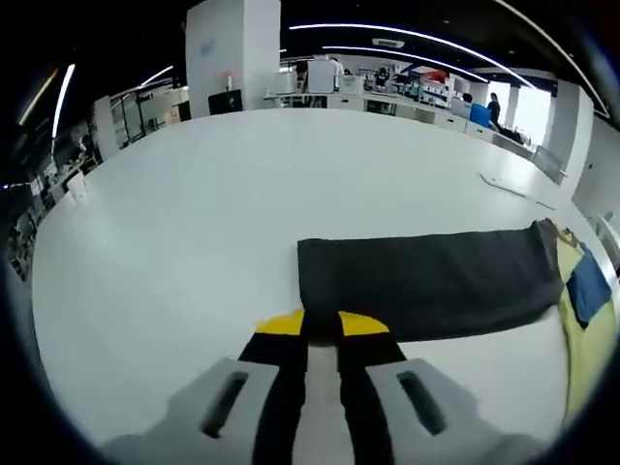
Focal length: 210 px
Question: Is the dark sleeve near <426, 281> at less than 31 cm from the camera?
(A) No
(B) Yes
Answer: B

Question: What distance is the spot at pixel <338, 191> from the camera at?
(A) 25.2 cm
(B) 54.4 cm
Answer: A

Question: how far is the spot at pixel <348, 303> from the dark sleeve near <426, 281> in real life
(A) 4.4 cm
(B) 6.2 cm
(C) 2.2 cm
(D) 3.1 cm
Answer: B

Question: Looking at this photo, what's the depth of the spot at pixel <349, 61>?
(A) 98.8 cm
(B) 278.5 cm
(C) 165.9 cm
(D) 467.7 cm
Answer: D

Question: the spot at pixel <429, 87> or the spot at pixel <405, 310> nearer to camera
(A) the spot at pixel <429, 87>
(B) the spot at pixel <405, 310>
Answer: B

Question: The spot at pixel <429, 76> vs the spot at pixel <296, 332>: how much deeper into the scene is the first?
(A) 273.8 cm
(B) 130.1 cm
(C) 397.1 cm
(D) 188.8 cm
Answer: C

